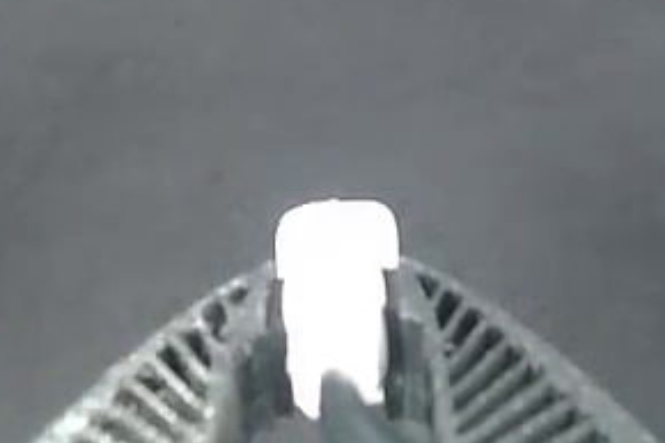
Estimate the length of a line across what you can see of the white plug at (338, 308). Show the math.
Physical size ≈ 1.2 cm
Endpoints: (280, 308), (384, 308)
Size in the image = 384 - 280 = 104 px
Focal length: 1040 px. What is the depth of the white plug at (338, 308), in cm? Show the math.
Depth = focal length · physical size / size in the image = 1040 · 1.2 / 104 = 12.0 cm
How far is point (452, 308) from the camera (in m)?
0.120
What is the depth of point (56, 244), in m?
0.229
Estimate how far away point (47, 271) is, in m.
0.227
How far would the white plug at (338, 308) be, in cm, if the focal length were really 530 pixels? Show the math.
Depth = focal length · physical size / size in the image = 530 · 1.2 / 104 = 6.1 cm
